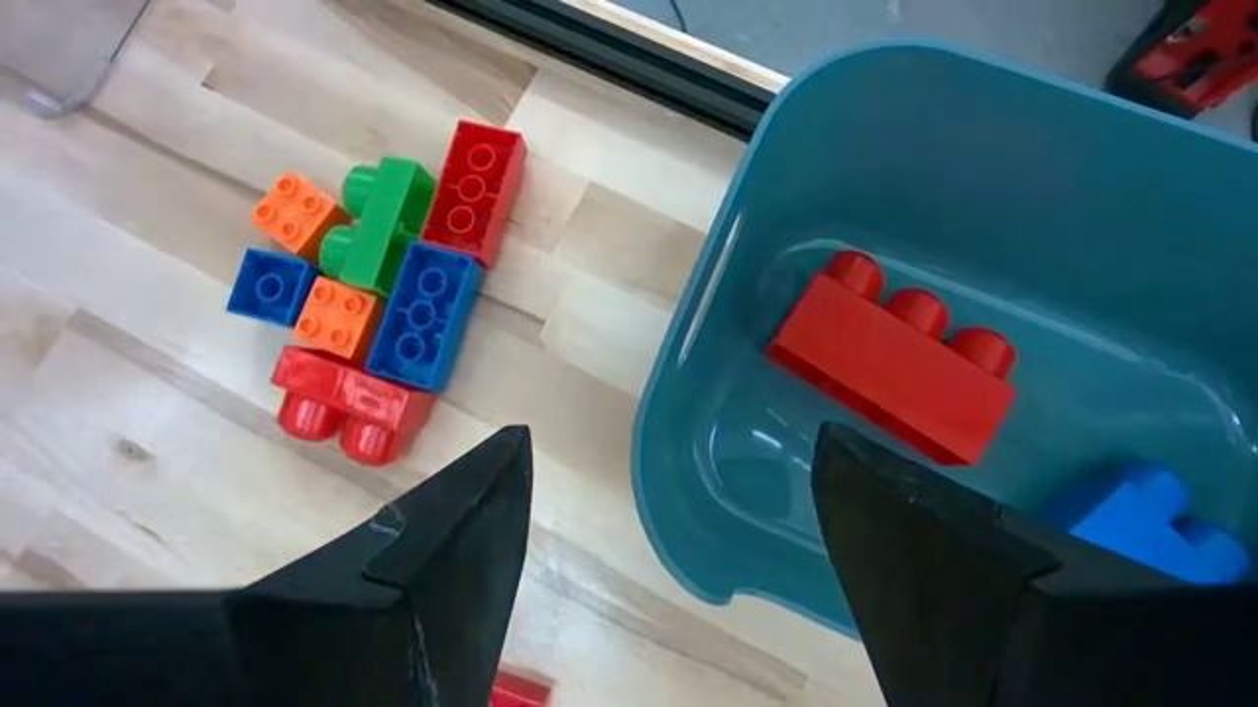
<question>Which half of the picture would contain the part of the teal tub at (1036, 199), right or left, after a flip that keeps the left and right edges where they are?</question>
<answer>right</answer>
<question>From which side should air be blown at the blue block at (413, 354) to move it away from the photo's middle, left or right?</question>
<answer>right</answer>
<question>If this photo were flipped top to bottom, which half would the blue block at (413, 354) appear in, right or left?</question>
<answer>left</answer>
